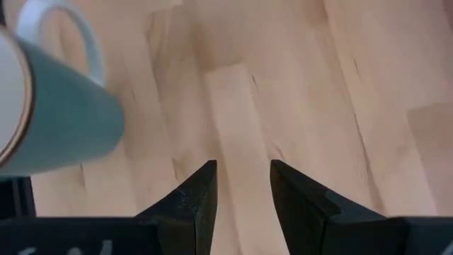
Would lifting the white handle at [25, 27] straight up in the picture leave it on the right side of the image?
no
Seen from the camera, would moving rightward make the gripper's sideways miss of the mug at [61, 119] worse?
yes
